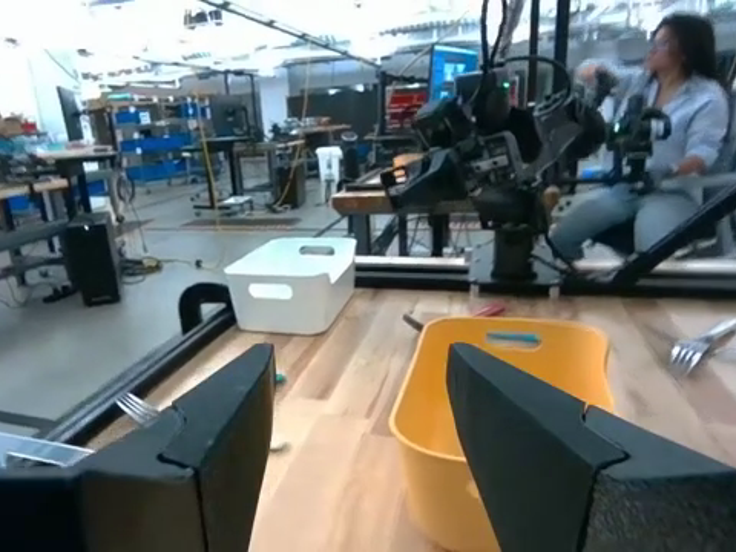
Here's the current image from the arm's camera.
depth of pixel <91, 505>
0.033 m
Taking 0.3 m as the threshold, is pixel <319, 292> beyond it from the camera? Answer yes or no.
yes
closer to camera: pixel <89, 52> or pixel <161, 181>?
pixel <89, 52>
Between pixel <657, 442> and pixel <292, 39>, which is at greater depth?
pixel <292, 39>
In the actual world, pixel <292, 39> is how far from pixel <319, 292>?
4.777 m
